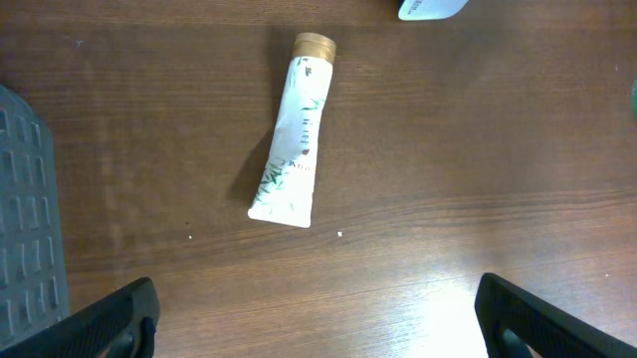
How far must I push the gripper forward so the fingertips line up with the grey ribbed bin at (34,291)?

0.119m

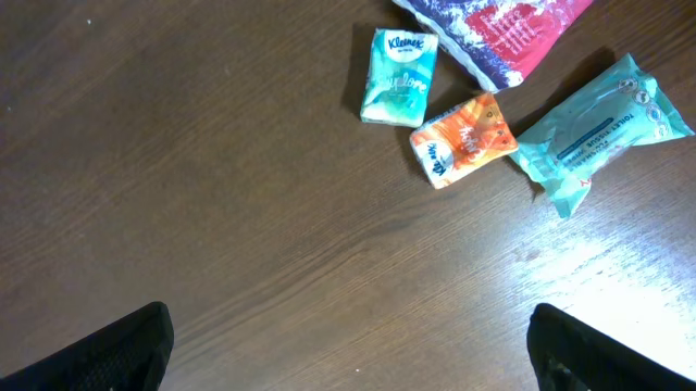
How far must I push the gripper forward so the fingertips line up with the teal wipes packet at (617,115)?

0.202m

